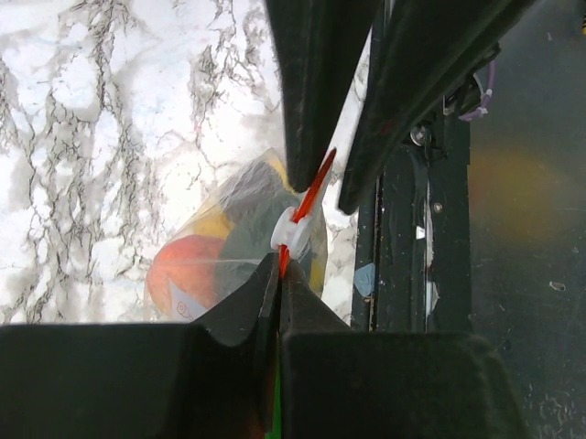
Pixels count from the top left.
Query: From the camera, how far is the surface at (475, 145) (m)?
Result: 0.493 m
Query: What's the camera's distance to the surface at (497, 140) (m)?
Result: 0.505 m
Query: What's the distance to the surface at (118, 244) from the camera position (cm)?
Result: 35.6 cm
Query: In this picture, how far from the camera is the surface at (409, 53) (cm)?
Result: 6.6 cm
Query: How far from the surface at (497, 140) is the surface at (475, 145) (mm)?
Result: 41 mm
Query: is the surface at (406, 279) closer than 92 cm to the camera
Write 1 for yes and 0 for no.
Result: 1
